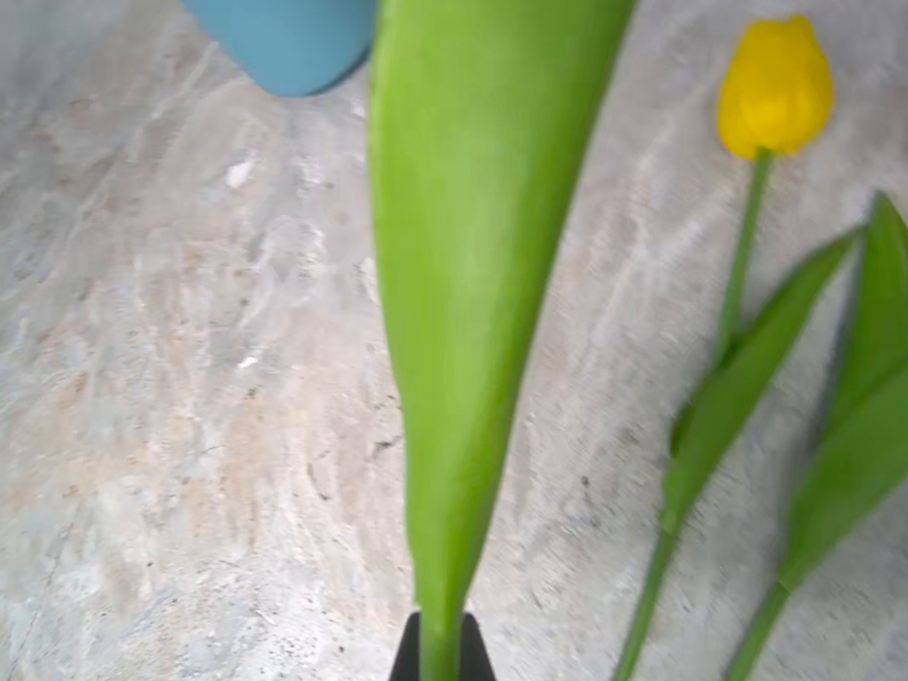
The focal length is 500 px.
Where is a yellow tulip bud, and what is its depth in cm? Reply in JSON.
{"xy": [776, 94], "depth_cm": 17.1}
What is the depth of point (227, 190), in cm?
30.8
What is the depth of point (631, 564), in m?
0.18
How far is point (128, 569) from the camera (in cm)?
27.2
